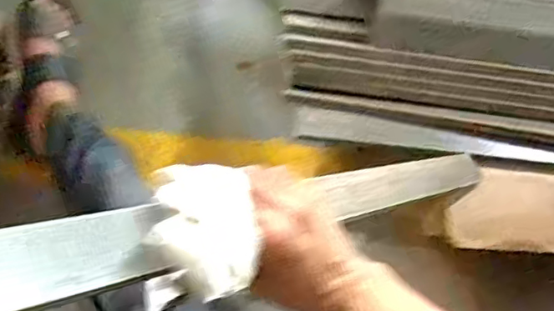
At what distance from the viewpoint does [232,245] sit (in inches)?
14.12

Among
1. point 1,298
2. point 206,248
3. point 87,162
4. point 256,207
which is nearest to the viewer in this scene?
point 1,298

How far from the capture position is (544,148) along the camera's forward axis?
2.735ft

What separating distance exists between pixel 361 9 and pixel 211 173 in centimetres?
56.7

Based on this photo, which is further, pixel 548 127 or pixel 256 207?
pixel 548 127

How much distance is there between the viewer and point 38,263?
305mm

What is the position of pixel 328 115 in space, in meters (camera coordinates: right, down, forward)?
(0.073, -0.056, 0.842)

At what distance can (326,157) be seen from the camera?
89.9 cm

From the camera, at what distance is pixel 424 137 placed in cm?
84.6

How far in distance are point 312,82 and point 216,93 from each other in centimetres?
22.1

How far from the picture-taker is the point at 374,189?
1.839 feet

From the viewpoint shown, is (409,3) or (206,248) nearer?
(206,248)

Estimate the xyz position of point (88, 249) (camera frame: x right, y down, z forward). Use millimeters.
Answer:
(-112, 56, 329)

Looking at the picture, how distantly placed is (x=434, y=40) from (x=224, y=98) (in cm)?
34.8

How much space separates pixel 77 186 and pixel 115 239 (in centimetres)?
41.0

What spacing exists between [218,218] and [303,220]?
68 millimetres

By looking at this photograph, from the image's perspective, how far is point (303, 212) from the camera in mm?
407

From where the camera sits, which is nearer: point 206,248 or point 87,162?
point 206,248

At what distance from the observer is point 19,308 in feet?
0.942

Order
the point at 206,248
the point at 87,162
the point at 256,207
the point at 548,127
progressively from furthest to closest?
1. the point at 548,127
2. the point at 87,162
3. the point at 256,207
4. the point at 206,248

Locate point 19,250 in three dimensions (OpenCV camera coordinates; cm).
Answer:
(-14.0, 5.2, 29.8)

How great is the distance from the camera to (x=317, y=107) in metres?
0.840

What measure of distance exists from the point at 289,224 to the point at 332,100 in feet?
1.553
